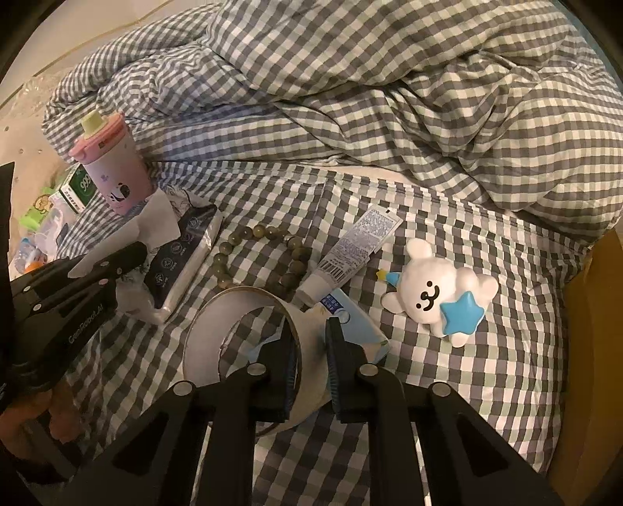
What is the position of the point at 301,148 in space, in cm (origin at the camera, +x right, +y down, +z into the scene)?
(-1.1, -12.9, 25.5)

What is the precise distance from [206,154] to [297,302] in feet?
0.781

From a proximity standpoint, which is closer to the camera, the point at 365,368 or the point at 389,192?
the point at 365,368

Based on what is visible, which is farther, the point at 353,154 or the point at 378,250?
the point at 353,154

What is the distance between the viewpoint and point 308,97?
0.215 metres

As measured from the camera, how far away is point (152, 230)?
0.160 meters

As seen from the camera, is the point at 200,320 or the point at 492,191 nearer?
the point at 200,320

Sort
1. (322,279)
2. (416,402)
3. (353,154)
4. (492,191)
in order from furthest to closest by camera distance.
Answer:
(353,154) → (492,191) → (322,279) → (416,402)

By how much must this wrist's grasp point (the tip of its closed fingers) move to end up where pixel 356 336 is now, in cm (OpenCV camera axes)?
(2.4, 0.6, 0.1)

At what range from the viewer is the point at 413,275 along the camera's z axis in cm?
13.6

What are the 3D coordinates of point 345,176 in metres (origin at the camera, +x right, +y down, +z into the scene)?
(0.036, -0.088, 0.239)

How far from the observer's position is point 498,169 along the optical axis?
16.8cm

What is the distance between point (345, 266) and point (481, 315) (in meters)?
0.099

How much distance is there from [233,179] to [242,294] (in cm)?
17.8

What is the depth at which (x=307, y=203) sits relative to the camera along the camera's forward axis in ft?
0.739

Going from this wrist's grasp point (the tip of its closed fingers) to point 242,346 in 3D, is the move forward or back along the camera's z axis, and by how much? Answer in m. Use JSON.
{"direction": "forward", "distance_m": 0.023}

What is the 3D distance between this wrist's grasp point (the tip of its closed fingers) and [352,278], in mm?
62

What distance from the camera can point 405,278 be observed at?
0.141 m

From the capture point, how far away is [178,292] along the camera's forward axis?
0.167 metres

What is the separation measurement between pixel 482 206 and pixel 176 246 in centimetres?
29.5

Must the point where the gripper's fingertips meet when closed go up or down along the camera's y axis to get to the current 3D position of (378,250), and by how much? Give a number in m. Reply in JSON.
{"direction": "up", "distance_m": 0.045}

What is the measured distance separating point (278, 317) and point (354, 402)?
0.106 m

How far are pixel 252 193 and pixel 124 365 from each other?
0.681ft

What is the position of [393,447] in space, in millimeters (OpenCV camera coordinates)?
(20, 45, 42)

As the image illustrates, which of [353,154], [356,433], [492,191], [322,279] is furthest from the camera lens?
[353,154]

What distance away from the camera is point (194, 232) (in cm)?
18.6

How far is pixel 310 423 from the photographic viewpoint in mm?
121
